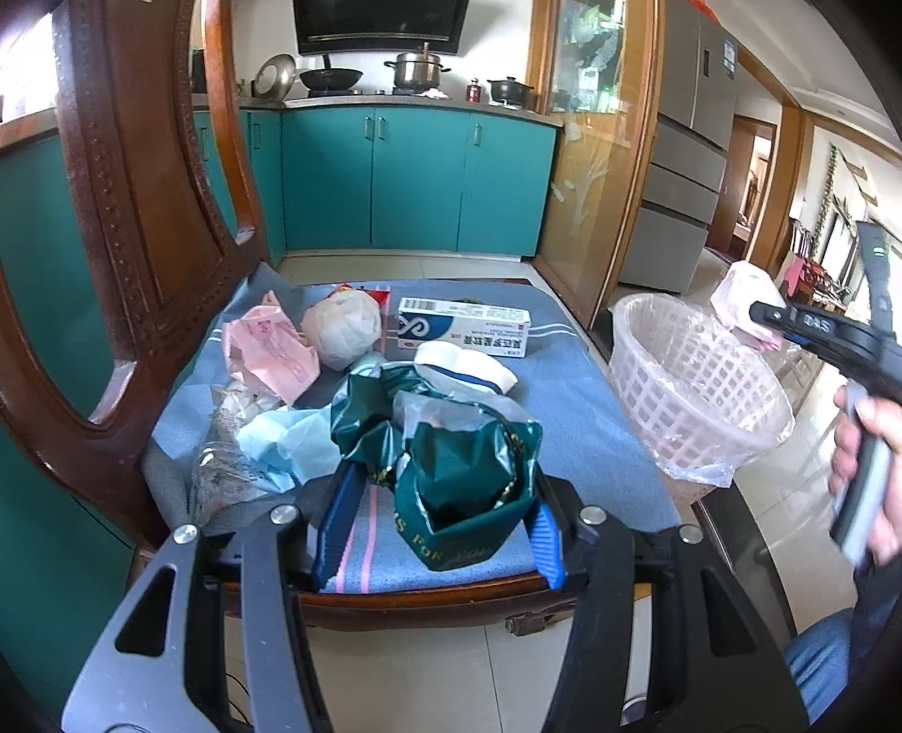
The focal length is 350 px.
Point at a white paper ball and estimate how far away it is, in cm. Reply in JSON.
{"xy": [340, 330], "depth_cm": 28.1}
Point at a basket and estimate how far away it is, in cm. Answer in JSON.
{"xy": [693, 394], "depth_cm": 25.1}
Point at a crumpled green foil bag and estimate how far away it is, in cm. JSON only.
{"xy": [461, 467], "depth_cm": 8.2}
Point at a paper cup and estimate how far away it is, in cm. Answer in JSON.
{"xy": [465, 369], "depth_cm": 29.7}
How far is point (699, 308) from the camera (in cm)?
41.0
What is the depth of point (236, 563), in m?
0.059
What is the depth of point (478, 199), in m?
1.498
